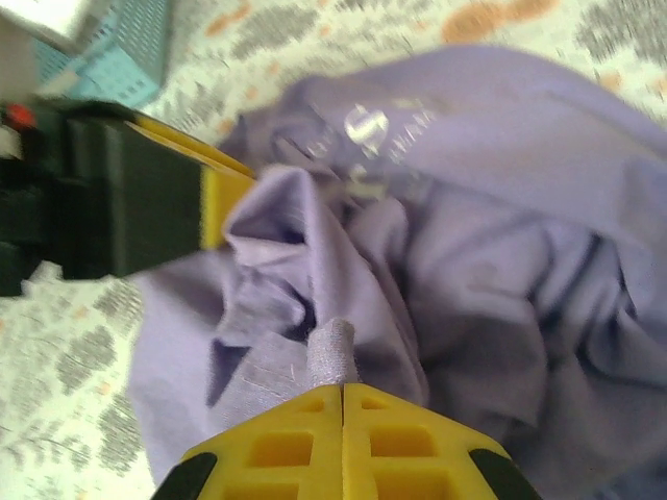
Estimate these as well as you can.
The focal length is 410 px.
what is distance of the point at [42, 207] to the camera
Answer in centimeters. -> Close to 13.5 cm.
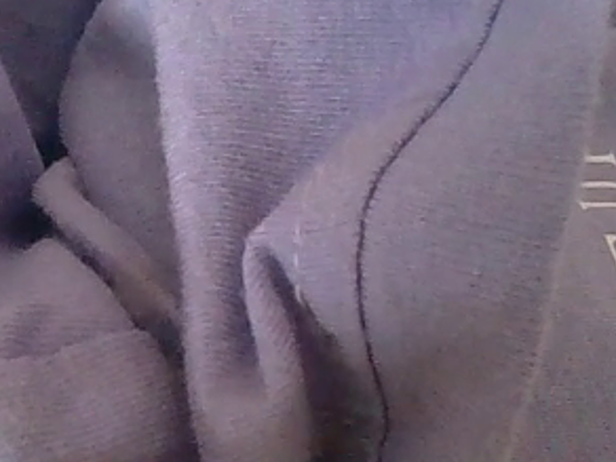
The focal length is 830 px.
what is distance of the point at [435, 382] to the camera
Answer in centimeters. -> Close to 7.7 cm.
